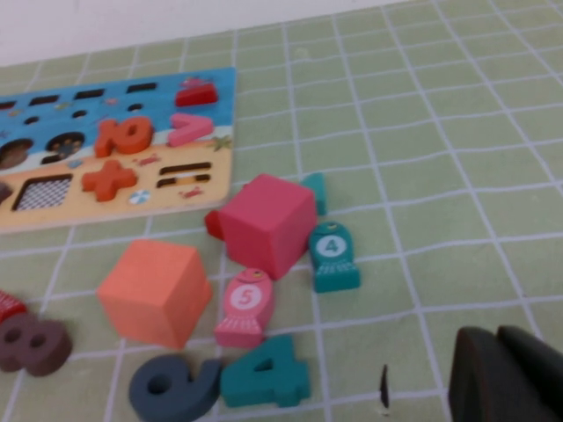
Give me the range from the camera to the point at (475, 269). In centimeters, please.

27.7 centimeters.

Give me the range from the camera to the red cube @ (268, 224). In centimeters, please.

26.3 centimeters.

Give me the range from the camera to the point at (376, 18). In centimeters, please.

52.8 centimeters.

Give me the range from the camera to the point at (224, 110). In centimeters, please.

42.4 centimeters.

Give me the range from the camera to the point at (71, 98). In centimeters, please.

46.9 centimeters.

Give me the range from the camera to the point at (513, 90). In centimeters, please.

40.4 centimeters.

